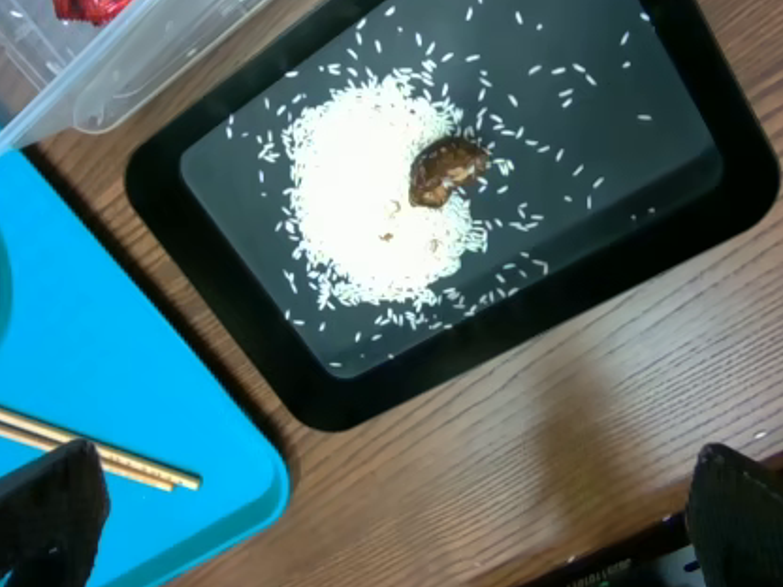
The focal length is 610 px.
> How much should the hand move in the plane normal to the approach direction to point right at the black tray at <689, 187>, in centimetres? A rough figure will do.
Right 15 centimetres, then down 3 centimetres
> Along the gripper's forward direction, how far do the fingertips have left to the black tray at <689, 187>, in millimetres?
221 millimetres
